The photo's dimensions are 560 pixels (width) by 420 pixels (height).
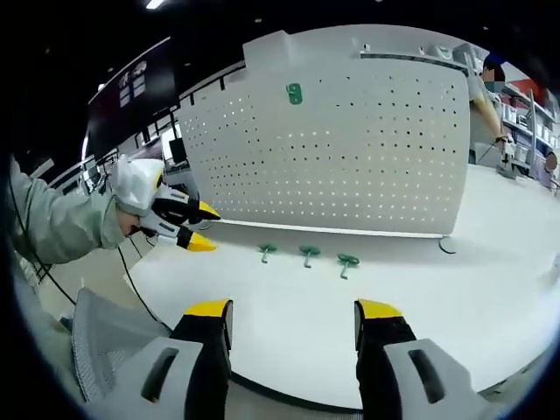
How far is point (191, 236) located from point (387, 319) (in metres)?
0.267

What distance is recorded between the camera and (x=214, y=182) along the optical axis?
49.3 cm

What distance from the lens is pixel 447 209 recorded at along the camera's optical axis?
29.1 centimetres

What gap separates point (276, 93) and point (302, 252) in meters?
0.334

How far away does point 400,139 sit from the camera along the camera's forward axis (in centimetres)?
27.2

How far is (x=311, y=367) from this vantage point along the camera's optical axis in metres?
0.179

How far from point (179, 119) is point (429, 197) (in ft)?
2.193

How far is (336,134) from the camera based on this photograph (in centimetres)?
31.5

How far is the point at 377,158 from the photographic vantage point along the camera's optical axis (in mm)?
309

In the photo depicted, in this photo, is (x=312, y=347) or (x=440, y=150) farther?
(x=440, y=150)

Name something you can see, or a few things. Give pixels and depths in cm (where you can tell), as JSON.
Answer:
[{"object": "person", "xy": [491, 105]}, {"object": "white table", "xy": [297, 324], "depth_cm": 24.4}, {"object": "white pegboard mounting plate", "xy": [349, 148], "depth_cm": 32.0}]

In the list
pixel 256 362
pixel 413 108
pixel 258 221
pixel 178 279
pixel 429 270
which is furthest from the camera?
pixel 258 221

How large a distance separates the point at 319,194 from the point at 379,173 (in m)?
0.135

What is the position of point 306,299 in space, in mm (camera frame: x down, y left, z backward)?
(139, -27, -282)

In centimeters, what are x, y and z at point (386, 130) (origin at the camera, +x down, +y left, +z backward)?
(-15.1, -17.1, -27.5)

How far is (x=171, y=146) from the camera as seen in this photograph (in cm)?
234.6

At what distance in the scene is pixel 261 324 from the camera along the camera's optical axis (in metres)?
0.252

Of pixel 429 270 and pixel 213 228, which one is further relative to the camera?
pixel 213 228
